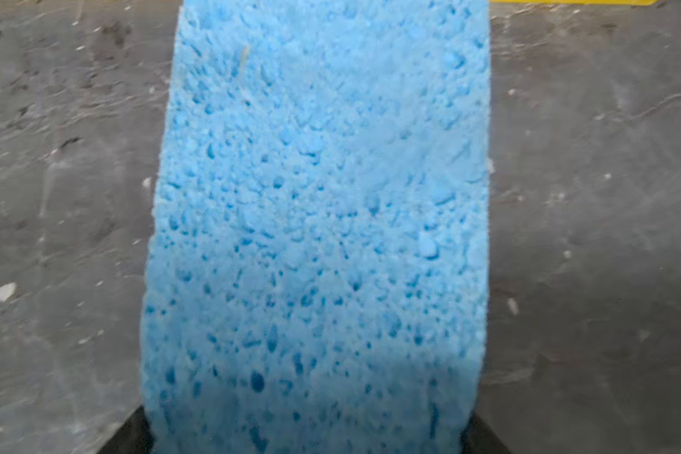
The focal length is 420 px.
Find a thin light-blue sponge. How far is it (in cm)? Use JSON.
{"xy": [321, 199], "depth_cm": 8.8}
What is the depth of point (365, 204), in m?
0.088
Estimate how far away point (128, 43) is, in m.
0.194
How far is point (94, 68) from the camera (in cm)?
18.9
